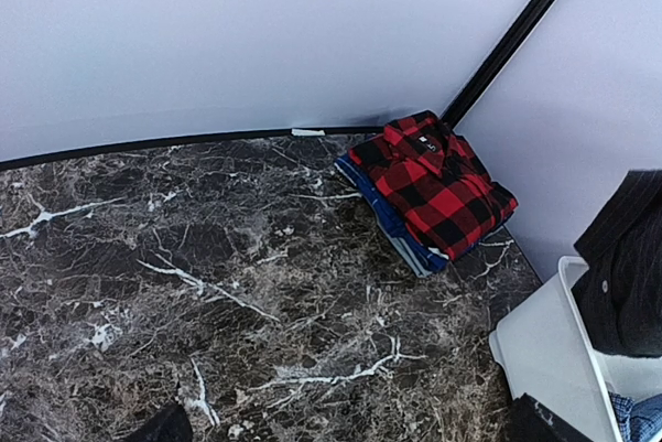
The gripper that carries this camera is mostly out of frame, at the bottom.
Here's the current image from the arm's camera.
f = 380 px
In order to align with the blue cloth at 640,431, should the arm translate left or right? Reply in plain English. It's right for the blue cloth at 640,431.
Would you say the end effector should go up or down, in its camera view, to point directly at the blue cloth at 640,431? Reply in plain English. Down, in the camera frame.
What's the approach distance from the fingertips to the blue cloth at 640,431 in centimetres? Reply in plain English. The blue cloth at 640,431 is 11.0 cm ahead.
